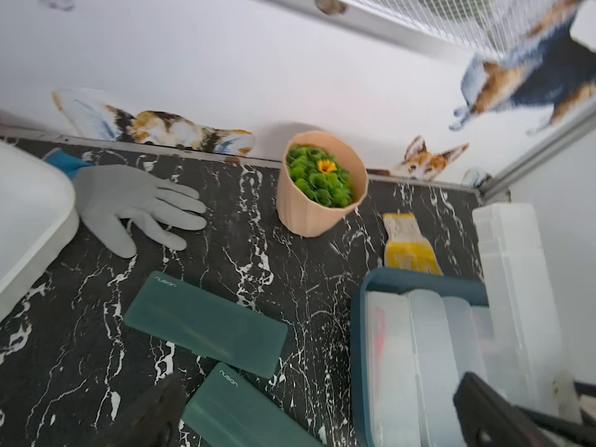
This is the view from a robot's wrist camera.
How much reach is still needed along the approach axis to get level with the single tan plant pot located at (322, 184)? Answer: About 32.1 centimetres.
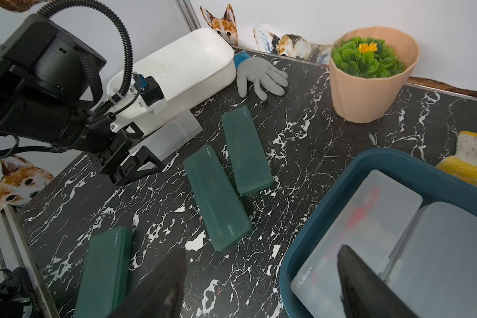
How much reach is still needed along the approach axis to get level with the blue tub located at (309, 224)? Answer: About 12.8 centimetres.
